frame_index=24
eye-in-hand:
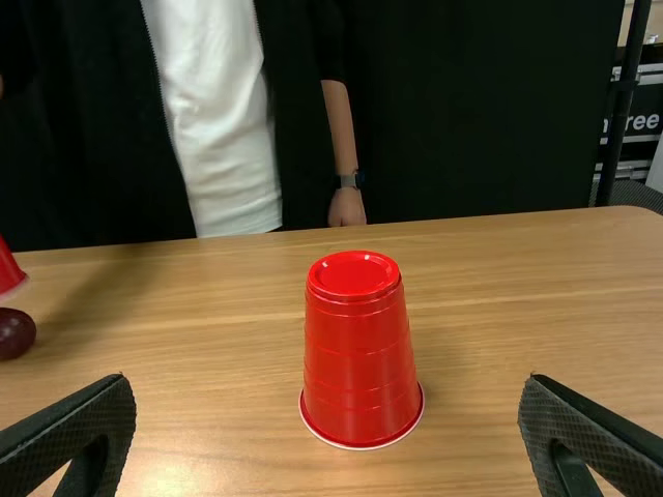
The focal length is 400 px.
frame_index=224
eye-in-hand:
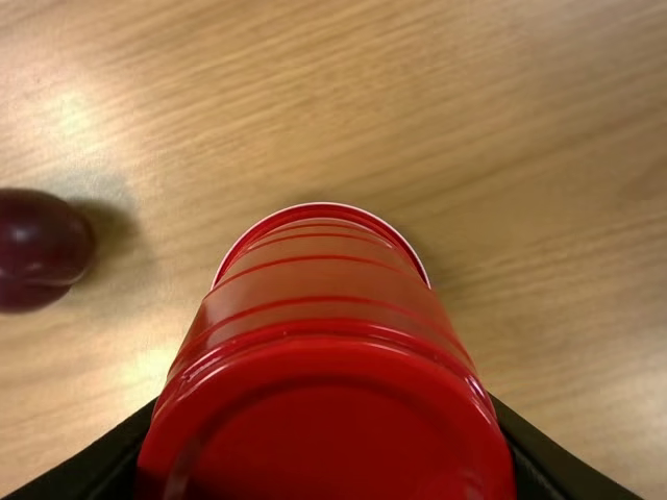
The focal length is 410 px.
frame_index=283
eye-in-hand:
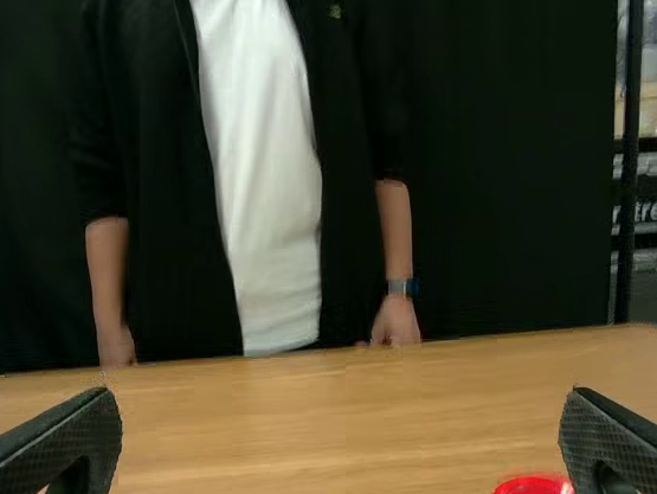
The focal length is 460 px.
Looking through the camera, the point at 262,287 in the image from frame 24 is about 482 millimetres away.
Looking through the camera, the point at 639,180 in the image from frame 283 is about 2041 millimetres away.
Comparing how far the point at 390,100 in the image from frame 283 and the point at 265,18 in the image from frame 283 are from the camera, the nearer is the point at 265,18 in the image from frame 283.
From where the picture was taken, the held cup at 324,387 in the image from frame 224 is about 60 millimetres away.
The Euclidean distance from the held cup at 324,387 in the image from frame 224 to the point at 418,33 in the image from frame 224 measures 173 millimetres.
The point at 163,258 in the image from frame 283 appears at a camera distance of 657 millimetres.
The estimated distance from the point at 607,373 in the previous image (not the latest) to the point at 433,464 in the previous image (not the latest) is 164 millimetres.
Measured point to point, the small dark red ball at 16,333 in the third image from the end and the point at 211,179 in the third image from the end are 329 millimetres apart.
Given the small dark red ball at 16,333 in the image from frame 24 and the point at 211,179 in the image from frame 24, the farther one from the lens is the point at 211,179 in the image from frame 24.
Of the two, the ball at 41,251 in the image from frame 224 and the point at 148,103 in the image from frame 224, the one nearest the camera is the ball at 41,251 in the image from frame 224.
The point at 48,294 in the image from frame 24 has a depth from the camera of 517 millimetres.
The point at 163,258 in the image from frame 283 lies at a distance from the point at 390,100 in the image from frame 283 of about 410 millimetres.
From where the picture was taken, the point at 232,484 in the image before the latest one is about 66 millimetres away.
